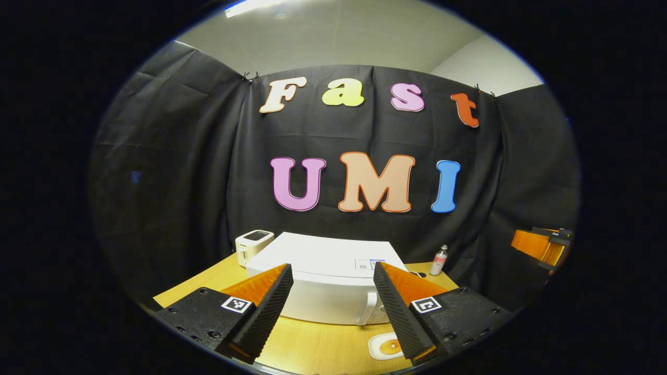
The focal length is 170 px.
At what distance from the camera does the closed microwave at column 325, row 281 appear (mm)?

290 millimetres.

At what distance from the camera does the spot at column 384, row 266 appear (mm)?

135 millimetres.

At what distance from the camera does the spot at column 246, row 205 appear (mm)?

840 millimetres.

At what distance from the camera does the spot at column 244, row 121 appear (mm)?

848 millimetres.

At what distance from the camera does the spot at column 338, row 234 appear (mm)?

764 millimetres.

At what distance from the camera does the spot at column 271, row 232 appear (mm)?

834 millimetres.

